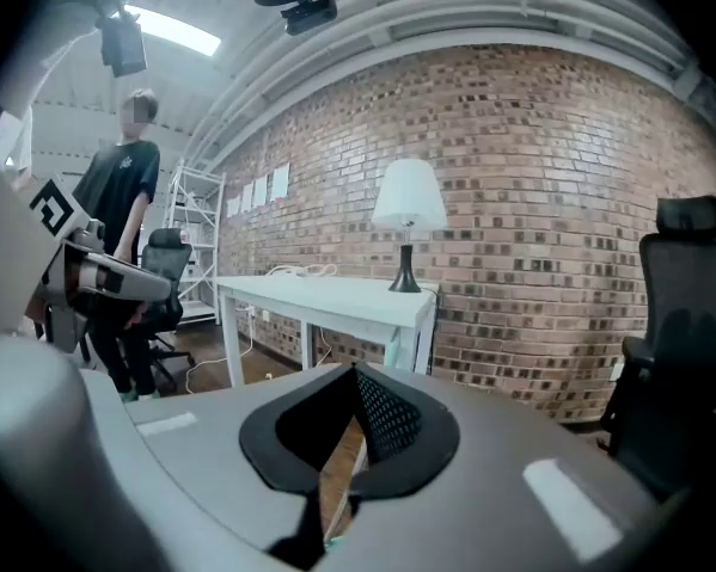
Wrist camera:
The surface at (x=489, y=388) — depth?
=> It's 702 millimetres away.
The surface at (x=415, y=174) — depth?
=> It's 403 millimetres away.
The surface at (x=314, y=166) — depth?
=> It's 1092 millimetres away.
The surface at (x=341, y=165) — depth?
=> It's 993 millimetres away.
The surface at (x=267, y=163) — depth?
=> It's 1362 millimetres away.
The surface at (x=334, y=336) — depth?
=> It's 1105 millimetres away.
